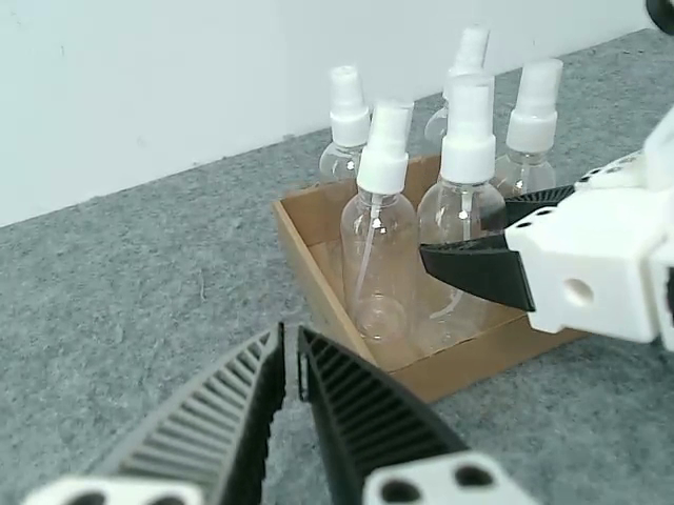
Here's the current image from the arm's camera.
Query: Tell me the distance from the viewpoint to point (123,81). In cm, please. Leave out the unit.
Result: 40.2
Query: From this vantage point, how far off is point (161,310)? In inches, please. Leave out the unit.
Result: 13.0
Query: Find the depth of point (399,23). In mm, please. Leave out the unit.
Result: 485
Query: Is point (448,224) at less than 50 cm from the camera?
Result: yes
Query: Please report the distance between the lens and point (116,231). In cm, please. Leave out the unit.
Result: 40.3
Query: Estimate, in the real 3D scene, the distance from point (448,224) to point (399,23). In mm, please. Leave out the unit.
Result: 342
